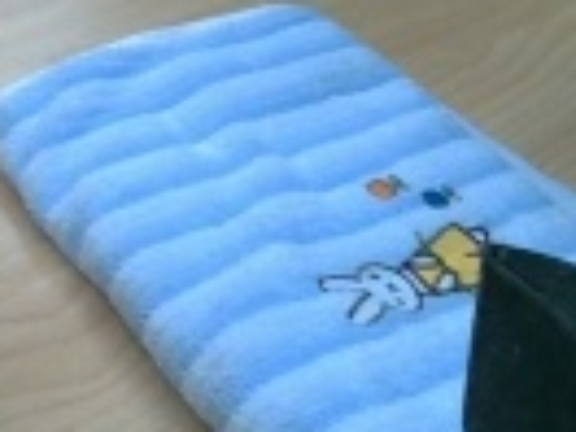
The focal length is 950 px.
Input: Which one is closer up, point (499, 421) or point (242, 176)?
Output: Point (499, 421)
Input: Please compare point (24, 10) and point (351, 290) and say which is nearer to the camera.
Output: Point (351, 290)
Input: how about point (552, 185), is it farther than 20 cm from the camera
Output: Yes
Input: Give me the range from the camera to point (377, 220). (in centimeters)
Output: Approximately 28.6 cm
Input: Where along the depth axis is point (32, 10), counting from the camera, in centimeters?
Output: Approximately 37.7 cm
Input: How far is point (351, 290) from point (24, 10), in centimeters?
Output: Approximately 19.8 cm
